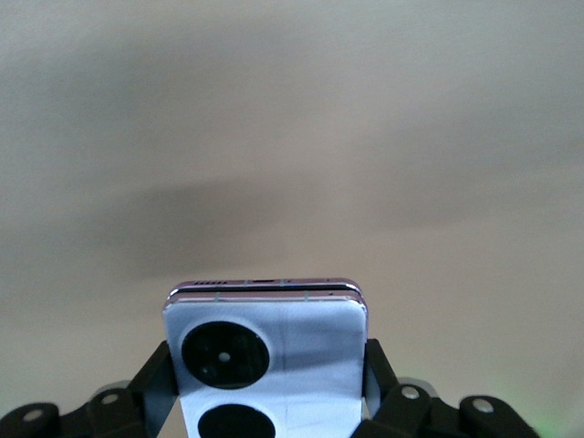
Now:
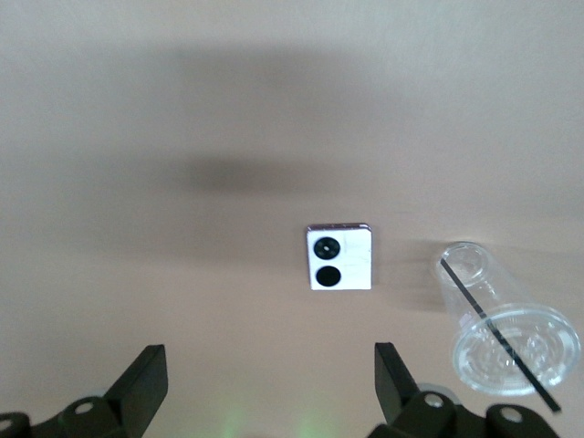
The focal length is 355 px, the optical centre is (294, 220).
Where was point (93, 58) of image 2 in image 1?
out of view
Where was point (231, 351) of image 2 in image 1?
[448, 326]
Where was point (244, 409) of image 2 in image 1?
[455, 388]
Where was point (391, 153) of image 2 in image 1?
out of view
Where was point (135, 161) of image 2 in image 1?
[327, 92]
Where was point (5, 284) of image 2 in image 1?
[141, 327]
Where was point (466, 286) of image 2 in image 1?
out of view
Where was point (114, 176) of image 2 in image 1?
[293, 126]
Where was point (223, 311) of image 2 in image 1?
[443, 279]
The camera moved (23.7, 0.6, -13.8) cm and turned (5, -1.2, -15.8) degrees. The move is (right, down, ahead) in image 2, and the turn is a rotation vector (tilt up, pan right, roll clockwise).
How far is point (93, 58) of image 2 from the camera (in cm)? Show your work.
In image 1: out of view, so can't triangulate
Estimated depth ≈ 36.1 cm
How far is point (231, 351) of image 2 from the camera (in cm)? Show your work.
In image 1: (448, 326)
Lens distortion: small
Corrected for the turn = (448, 326) rotated by (-5, 1.2, 15.8) degrees = (422, 403)
Shift in x = 422 − 231 = 191 px
Pixels from centre = 422 − 294 = 128 px
Depth = (focal length × move right − pixels from centre × move ahead) / shift = (355 × 23.7 − 128 × (-13.8)) / 191 = (8413.5 − (-1766.4)) / 191 = 10179.9 / 191 = 53.3 cm
